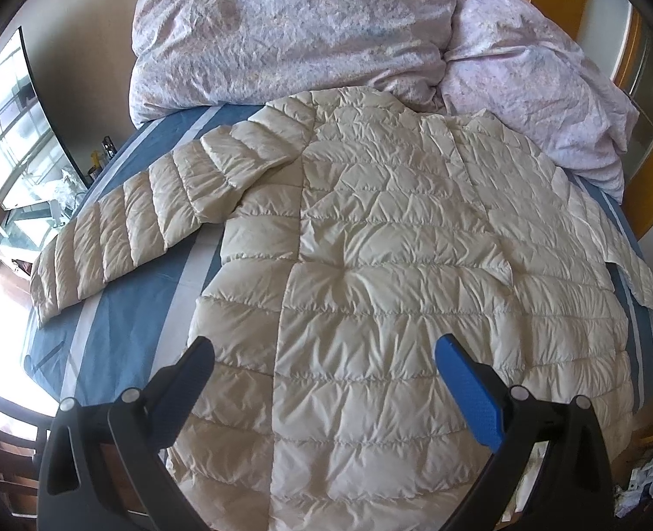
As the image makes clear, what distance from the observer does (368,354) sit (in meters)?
0.179

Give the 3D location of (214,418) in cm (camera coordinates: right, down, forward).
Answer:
(-8.0, 10.9, 15.6)

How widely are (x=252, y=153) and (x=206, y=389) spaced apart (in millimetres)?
249

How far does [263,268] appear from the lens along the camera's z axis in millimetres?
211

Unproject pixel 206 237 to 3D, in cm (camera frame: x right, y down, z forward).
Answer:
(-12.6, -2.9, 26.0)

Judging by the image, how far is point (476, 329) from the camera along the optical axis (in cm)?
18.8

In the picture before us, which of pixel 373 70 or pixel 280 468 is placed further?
pixel 373 70

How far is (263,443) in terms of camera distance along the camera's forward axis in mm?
155

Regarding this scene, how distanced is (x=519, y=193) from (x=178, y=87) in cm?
60.1

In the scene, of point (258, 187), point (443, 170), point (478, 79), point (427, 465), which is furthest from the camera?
point (478, 79)

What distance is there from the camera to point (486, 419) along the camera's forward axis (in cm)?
6.2

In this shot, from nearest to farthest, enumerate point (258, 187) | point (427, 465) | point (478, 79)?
point (427, 465)
point (258, 187)
point (478, 79)

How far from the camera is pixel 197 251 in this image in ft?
0.823

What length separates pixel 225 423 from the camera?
0.156 meters

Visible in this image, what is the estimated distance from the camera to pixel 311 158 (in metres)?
0.293

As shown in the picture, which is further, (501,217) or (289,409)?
(501,217)

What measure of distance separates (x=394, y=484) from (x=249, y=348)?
0.142 meters

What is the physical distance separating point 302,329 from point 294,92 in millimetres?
393

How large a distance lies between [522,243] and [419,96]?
310 mm

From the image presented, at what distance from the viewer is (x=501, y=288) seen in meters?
0.203

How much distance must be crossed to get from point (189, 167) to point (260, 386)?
0.256 metres

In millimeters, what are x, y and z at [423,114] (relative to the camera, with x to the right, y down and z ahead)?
(163, -251, 373)

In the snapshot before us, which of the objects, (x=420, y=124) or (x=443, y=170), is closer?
(x=443, y=170)
